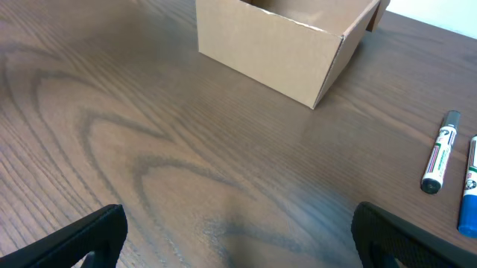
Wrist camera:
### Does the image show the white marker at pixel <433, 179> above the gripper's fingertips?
yes

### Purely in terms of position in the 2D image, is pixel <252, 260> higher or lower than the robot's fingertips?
lower

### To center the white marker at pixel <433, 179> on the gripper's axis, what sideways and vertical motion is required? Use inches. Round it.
right: 8, down: 3

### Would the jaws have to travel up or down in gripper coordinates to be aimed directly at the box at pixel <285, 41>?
up

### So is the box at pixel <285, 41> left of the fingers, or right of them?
right

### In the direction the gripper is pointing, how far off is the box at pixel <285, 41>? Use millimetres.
209

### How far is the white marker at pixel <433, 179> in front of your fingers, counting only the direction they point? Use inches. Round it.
5

